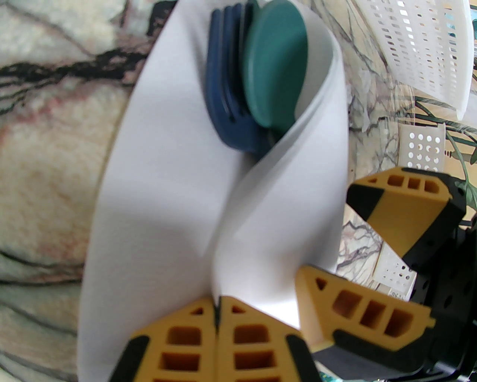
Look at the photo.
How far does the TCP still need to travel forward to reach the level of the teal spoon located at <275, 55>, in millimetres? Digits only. 22
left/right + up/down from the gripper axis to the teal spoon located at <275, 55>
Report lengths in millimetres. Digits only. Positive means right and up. 26, 87
